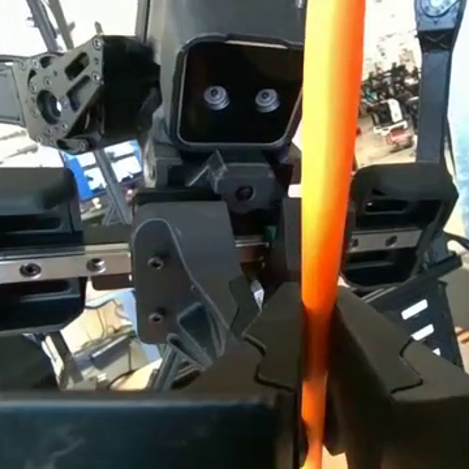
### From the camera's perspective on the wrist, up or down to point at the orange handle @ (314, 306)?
up

